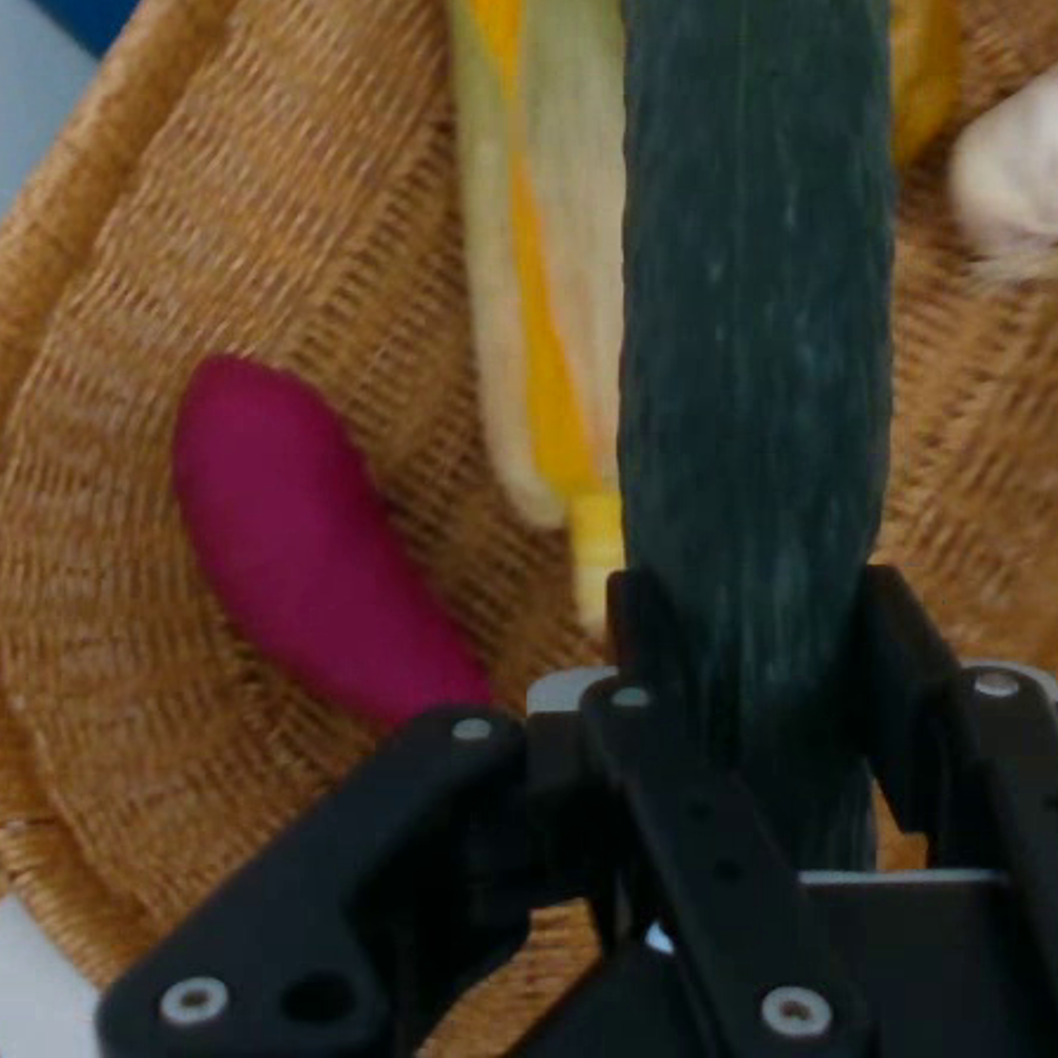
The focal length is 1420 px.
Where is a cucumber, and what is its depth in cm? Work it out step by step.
Location: (759, 173)
Edges: (622, 393), (889, 397)
Size in the image = √((889 − 622)² + (397 − 393)²) = 267 px
True size ≈ 3.3 cm
Depth = focal length × true size / size in the image = 1420 × 3.3 / 267 = 17.6 cm
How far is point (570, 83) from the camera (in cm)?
34.1
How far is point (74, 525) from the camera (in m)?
0.358
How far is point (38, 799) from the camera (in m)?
0.323
